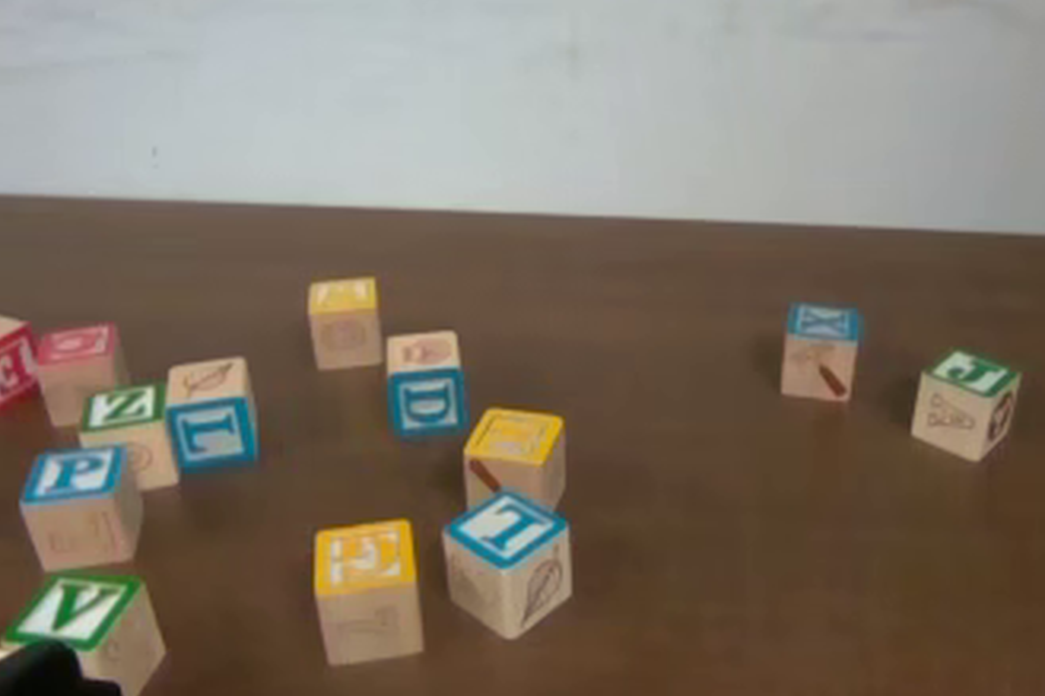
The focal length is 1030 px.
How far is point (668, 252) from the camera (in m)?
0.61
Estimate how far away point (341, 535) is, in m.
0.34
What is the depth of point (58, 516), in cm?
35.9
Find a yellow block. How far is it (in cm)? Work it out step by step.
Position in the image: (366, 551)
Edge pixels: (315, 564), (409, 551)
Size in the image = √((409 − 315)² + (564 − 551)²) = 95 px
Physical size ≈ 3.0 cm
Depth = focal length × physical size / size in the image = 1030 × 3.0 / 95 = 32.5 cm
